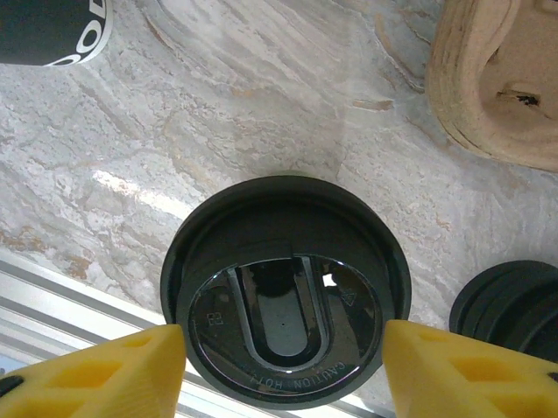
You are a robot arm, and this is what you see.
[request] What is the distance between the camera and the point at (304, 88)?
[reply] Depth: 207 mm.
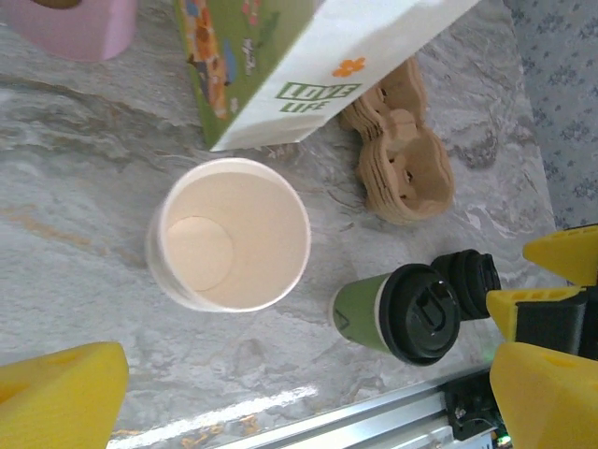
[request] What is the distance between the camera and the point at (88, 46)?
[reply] Depth: 315 mm.
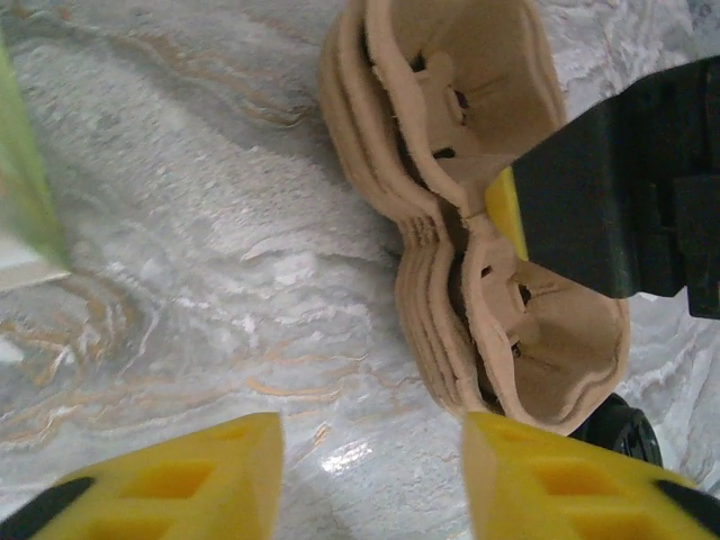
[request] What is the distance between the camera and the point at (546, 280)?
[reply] Depth: 235 mm.
